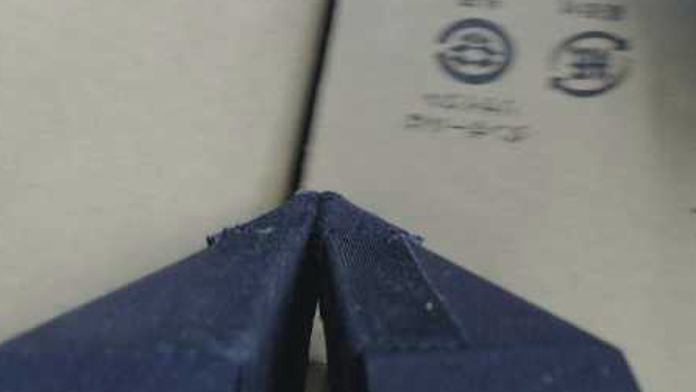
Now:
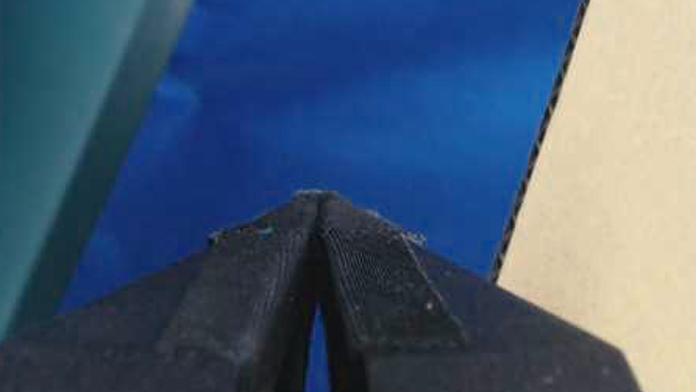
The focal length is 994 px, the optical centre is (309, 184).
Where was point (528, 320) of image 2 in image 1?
on the gripper
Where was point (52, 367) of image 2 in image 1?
on the gripper
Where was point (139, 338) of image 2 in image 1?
on the gripper
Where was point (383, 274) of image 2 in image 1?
on the gripper
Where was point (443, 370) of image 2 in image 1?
on the gripper
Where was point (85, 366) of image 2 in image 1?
on the gripper
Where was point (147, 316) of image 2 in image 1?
on the gripper
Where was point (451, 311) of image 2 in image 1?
on the gripper
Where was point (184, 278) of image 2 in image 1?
on the gripper
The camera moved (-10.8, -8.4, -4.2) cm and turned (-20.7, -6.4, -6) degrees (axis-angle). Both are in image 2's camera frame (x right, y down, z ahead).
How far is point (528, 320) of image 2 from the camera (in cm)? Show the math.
In image 1: it moves with the camera, so can't triangulate
Depth ≈ 8.6 cm
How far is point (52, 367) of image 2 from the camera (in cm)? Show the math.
In image 1: it moves with the camera, so can't triangulate
Depth ≈ 7.5 cm
